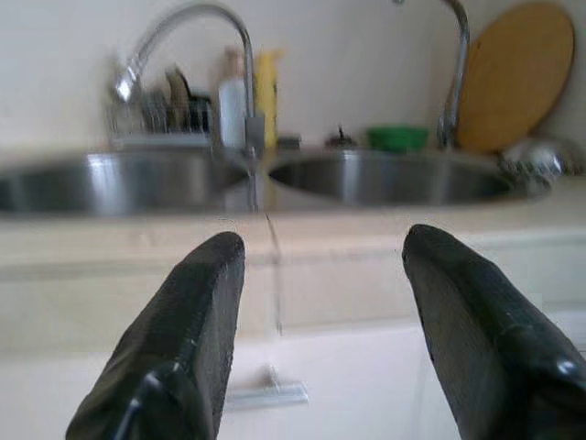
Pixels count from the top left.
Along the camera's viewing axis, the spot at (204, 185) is 712 mm out.
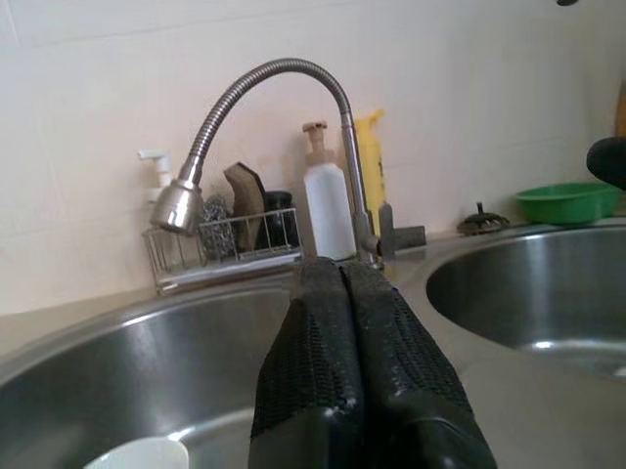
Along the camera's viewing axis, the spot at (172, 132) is 554 mm out.
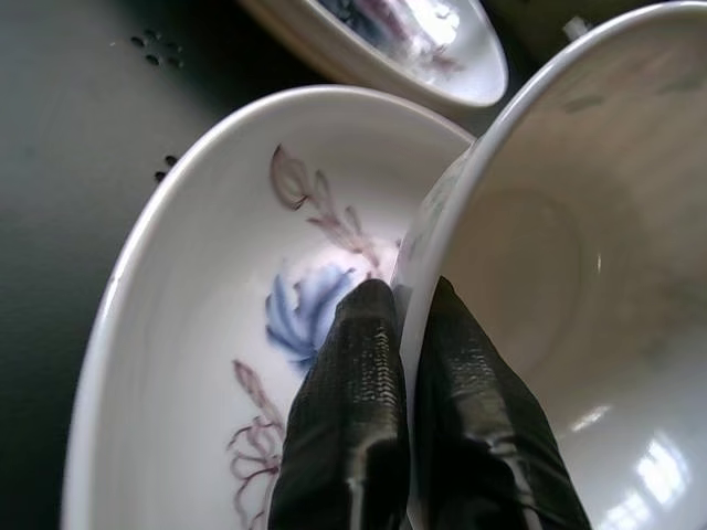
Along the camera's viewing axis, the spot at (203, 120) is 151 mm out.
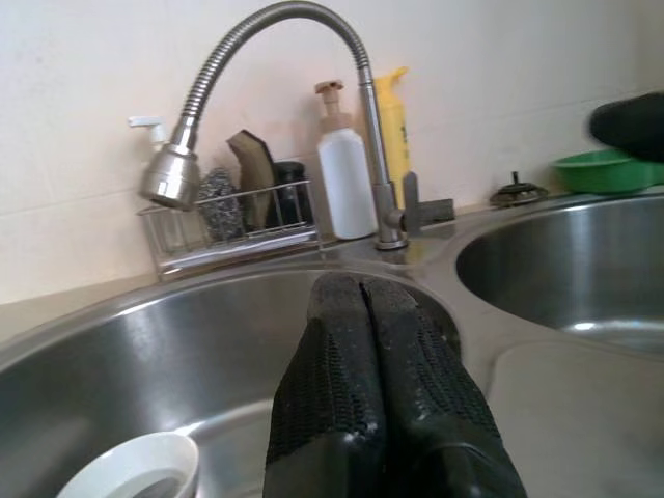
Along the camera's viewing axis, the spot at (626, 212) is 500 mm out.
